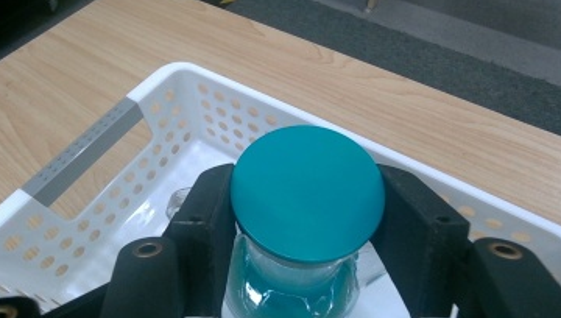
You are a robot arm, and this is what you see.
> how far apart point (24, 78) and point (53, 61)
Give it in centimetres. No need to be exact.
3
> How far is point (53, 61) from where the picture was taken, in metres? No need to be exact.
0.35
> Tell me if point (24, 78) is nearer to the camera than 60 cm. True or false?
true
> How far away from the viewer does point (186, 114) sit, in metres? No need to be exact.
0.26
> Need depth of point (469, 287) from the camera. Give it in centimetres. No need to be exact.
7
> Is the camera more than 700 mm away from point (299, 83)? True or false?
false
